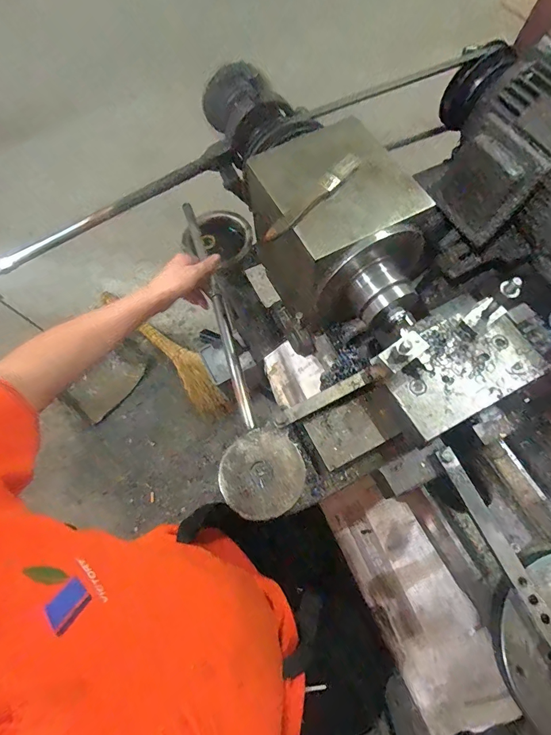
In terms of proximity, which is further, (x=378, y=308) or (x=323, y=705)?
(x=323, y=705)

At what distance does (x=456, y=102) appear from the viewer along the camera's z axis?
2.028 feet

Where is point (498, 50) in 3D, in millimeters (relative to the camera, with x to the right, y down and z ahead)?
(344, -488, 576)

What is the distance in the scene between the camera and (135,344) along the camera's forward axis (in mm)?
1516

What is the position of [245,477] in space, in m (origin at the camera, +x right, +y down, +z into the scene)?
(-0.035, 0.128, 0.436)

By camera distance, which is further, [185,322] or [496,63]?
[185,322]

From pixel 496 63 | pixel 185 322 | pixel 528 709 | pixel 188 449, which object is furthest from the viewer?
pixel 185 322

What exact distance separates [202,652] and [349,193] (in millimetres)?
452

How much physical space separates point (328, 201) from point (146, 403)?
1.21 meters

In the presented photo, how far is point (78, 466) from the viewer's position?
1351 millimetres

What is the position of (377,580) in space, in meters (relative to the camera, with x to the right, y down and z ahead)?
(0.145, 0.305, 0.536)

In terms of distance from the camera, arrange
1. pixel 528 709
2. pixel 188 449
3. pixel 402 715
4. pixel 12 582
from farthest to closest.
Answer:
pixel 188 449
pixel 402 715
pixel 528 709
pixel 12 582

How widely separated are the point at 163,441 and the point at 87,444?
27.9 cm

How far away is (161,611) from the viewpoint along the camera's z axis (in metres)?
0.27

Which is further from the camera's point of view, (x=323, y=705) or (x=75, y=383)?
(x=75, y=383)

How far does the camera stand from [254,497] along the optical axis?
0.43m

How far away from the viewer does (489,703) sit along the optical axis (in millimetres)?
452

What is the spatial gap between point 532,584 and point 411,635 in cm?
19.2

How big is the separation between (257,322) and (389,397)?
352 mm

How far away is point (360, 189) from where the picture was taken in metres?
0.43

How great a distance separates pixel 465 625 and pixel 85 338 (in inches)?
23.57

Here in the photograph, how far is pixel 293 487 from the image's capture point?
0.43 m

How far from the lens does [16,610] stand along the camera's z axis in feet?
0.65
